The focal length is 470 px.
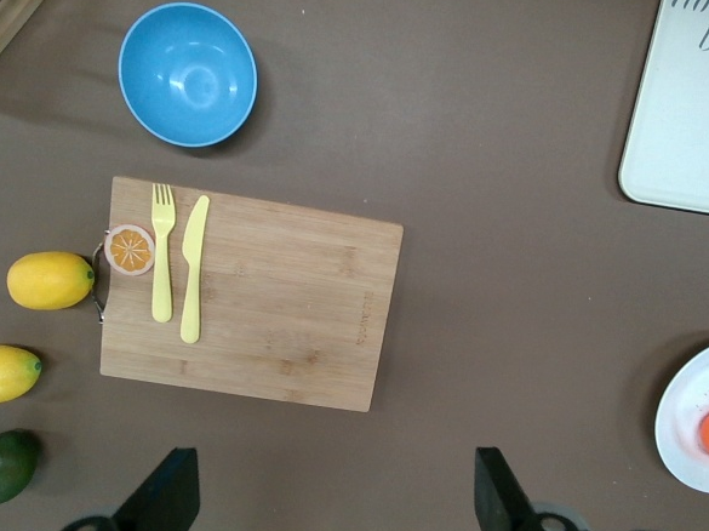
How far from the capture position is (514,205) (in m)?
0.557

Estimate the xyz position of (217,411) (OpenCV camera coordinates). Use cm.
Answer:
(-17.2, 18.4, 59.0)

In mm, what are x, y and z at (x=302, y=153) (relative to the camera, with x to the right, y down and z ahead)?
(-59, -127, 540)

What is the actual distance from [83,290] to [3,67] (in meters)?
0.251

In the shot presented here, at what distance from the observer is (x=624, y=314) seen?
0.585 metres

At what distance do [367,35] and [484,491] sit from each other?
50.2cm

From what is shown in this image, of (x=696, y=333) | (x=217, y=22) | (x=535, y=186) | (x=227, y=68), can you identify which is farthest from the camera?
(x=696, y=333)

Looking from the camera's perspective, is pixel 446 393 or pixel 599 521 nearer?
pixel 446 393

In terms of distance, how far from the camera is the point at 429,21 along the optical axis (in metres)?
0.520

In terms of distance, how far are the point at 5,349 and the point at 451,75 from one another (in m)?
0.595

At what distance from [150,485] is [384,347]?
1.537 feet

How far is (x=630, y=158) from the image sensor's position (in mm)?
548

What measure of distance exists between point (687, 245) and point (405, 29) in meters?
0.434

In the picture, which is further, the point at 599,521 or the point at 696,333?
the point at 599,521

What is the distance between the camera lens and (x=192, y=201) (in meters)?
0.532

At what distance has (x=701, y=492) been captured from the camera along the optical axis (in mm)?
634

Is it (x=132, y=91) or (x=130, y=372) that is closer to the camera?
(x=132, y=91)

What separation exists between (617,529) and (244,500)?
1.719 ft

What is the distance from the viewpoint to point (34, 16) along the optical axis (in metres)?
0.509

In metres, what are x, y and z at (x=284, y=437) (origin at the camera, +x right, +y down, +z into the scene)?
(-0.090, 0.221, 0.598)

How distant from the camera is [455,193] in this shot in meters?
0.553

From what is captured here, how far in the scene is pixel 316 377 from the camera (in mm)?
574

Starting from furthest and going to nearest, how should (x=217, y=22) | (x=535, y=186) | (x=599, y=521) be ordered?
(x=599, y=521) → (x=535, y=186) → (x=217, y=22)
